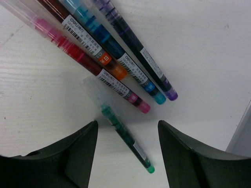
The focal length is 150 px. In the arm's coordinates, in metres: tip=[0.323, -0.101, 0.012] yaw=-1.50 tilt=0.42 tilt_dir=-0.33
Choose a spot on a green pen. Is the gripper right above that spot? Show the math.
Green pen: pixel (125, 135)
Spot straight below the gripper: (126, 113)
Gap right in the picture ≈ -0.002 m
Gap up in the picture ≈ -0.021 m
Picture right, in the arm's axes = (cos(yaw), sin(yaw)) = (cos(-1.50), sin(-1.50)) = (0.071, -0.997)
Picture up, in the arm's axes = (-sin(yaw), cos(yaw)) = (0.997, 0.071)
Move = gap right × picture right + gap up × picture up = -0.002 × (0.071, -0.997) + (-0.021) × (0.997, 0.071) = (-0.021, 0.001) m
Goal = tip + move = (0.323, -0.101) + (-0.021, 0.001) = (0.302, -0.100) m
Distance to move = √((-0.021)² + 0.001²) = 0.021 m
Lined up (within 0.02 m)? 0.021 ≥ 0.02, so no
